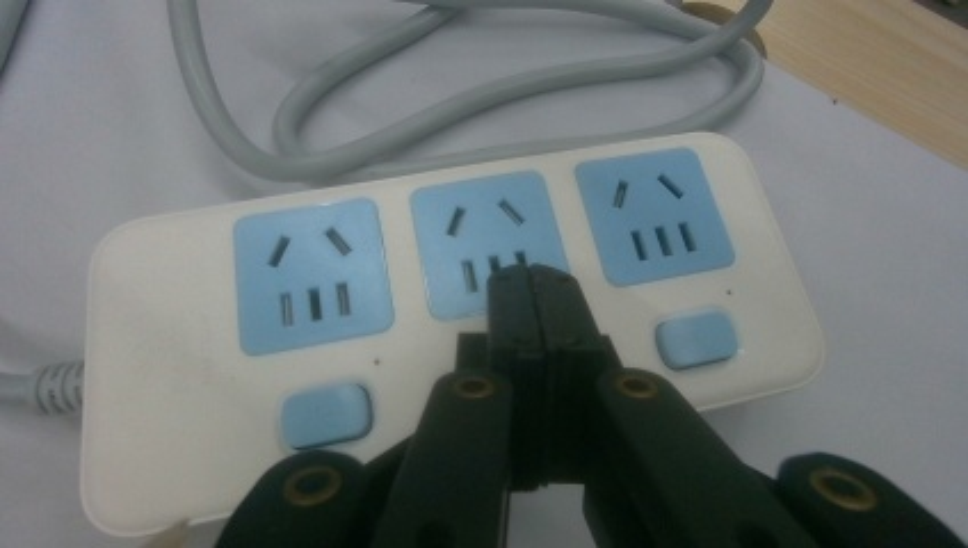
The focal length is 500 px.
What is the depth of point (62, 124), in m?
0.155
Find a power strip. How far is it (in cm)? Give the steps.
Pixel: (284, 307)
Edge pixels: (84, 390), (780, 235)
Span in the image = √((780 - 84)² + (390 - 235)²) = 713 px
True span ≈ 16.4 cm
Depth = focal length × true span / span in the image = 500 × 16.4 / 713 = 11.5 cm
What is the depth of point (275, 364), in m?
0.107
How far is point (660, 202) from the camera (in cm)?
12.5
